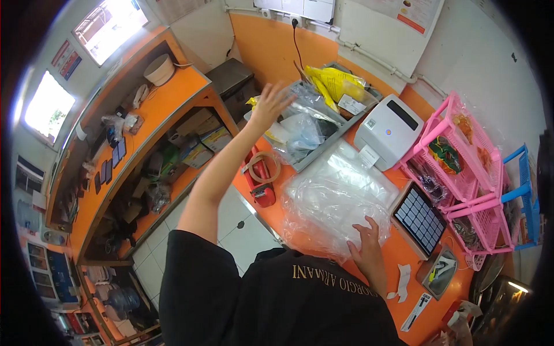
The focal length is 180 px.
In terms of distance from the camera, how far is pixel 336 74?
535 millimetres

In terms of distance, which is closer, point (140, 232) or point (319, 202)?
point (319, 202)

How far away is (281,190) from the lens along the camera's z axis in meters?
0.581

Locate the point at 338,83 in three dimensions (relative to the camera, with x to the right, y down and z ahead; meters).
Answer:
(0.198, -0.309, 0.525)

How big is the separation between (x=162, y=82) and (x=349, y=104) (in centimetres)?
116.8

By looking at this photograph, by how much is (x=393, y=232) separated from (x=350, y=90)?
50.1cm

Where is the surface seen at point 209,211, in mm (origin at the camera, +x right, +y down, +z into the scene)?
(-135, 72, 314)

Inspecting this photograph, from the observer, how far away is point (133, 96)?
848mm

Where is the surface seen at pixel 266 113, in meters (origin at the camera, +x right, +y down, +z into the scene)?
(-0.038, -0.159, 0.440)

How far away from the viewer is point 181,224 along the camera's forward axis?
0.254 m

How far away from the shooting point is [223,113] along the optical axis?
42.06 inches

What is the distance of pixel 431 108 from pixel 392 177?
421 mm

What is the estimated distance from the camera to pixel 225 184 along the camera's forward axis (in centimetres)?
35.4

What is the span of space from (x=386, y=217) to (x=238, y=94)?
148.7cm

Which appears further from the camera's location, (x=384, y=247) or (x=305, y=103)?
(x=305, y=103)

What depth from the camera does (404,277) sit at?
1.427 ft

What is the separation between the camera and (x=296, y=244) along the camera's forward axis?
49.3 centimetres

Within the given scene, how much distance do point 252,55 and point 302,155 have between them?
1315 mm

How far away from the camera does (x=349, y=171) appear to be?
564mm

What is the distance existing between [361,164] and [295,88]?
37.2cm

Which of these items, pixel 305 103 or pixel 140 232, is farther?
pixel 140 232
